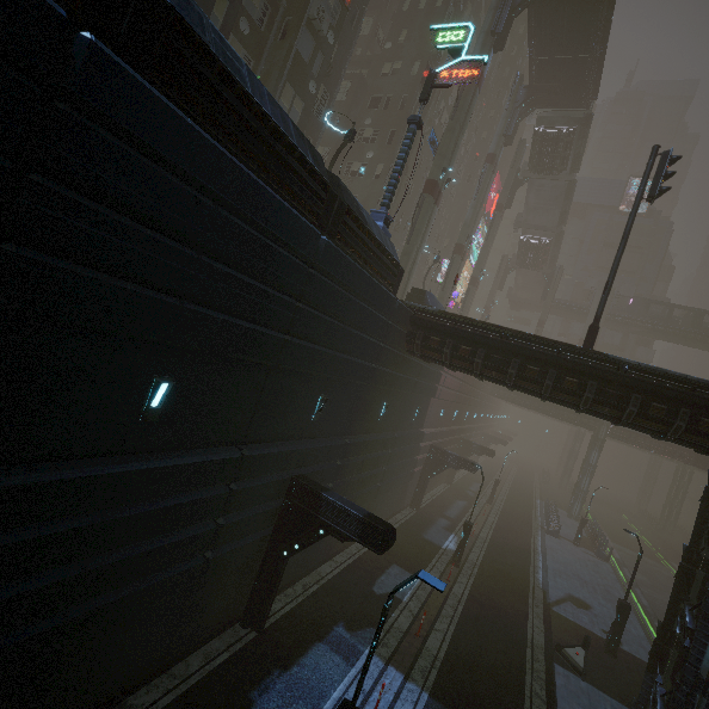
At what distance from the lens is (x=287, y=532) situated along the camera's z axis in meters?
12.0

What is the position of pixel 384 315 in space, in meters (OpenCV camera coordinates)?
(1.20, -1.53, 15.04)

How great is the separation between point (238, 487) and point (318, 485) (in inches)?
114

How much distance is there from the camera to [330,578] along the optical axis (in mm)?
16341

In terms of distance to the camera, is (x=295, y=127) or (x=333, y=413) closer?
(x=295, y=127)

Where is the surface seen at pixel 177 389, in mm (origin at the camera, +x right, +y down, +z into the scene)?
(-3568, 706, 7711)

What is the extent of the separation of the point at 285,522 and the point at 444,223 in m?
45.0

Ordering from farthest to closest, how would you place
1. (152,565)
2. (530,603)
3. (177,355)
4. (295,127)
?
(530,603) → (295,127) → (152,565) → (177,355)

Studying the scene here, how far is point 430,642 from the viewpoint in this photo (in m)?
14.6

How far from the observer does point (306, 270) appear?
9693mm

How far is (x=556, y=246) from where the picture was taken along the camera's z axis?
4975 cm

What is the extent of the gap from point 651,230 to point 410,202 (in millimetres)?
51657

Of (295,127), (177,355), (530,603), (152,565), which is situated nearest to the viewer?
(177,355)

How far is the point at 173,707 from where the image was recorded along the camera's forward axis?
9191mm

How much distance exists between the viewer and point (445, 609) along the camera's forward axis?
17149 mm

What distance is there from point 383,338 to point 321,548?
31.4 ft

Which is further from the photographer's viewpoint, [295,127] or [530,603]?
[530,603]

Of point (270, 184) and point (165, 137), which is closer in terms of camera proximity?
point (165, 137)

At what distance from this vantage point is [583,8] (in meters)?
26.9

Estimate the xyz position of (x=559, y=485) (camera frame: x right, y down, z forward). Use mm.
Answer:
(32526, 20756, 61101)

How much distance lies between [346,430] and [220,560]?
652cm

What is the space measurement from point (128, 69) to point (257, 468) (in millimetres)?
8843

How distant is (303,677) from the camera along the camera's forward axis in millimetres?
11213
